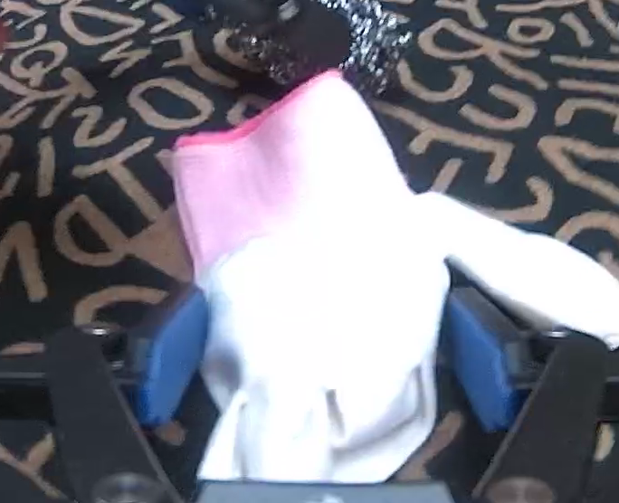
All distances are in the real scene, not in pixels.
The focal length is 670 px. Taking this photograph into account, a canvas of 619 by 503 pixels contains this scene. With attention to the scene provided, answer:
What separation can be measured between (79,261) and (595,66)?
20.9 cm

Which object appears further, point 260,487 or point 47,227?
point 47,227

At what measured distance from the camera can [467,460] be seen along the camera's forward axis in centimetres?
13.6

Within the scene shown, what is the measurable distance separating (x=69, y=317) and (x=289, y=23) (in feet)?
0.339

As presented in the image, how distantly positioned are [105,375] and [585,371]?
6.3 cm

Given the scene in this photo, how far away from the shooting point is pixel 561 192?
0.204 m

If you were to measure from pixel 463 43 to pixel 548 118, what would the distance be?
0.061m

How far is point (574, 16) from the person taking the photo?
10.91 inches

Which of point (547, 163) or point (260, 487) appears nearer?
point (260, 487)

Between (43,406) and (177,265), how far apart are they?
111 mm

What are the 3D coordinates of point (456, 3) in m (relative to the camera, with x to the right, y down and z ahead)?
(0.069, -0.115, 0.293)

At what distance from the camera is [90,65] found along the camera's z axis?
0.282 meters

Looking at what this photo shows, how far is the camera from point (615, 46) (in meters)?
0.259

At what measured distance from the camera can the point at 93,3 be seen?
12.86 inches

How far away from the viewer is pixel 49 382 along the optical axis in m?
0.084

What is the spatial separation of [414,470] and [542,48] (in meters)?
0.196

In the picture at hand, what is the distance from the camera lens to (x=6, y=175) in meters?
0.231

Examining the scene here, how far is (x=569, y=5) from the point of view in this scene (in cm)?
28.4

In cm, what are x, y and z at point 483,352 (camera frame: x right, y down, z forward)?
(2.7, 1.7, 10.4)

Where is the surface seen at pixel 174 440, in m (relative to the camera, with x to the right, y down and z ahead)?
(-0.032, 0.046, 0.154)
